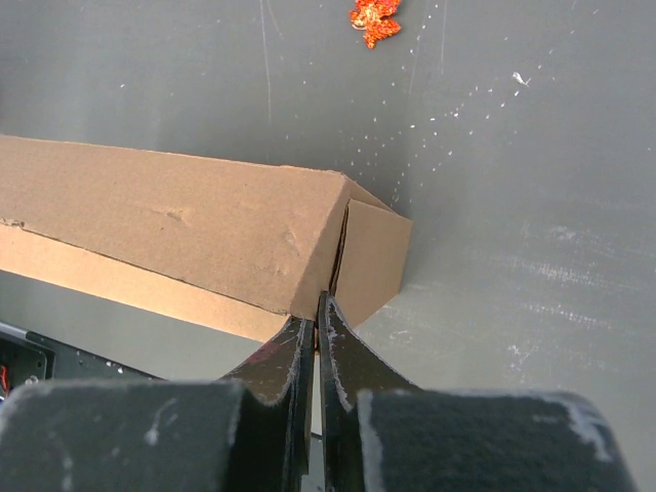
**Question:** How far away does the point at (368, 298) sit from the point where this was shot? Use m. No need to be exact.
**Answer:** 0.22 metres

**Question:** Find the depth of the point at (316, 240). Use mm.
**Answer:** 137 millimetres

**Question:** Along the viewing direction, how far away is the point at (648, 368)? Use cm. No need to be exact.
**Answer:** 27 centimetres

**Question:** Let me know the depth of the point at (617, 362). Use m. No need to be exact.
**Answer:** 0.28 metres

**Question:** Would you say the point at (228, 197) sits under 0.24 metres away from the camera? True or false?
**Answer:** true

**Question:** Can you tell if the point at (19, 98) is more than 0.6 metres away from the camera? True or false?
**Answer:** false

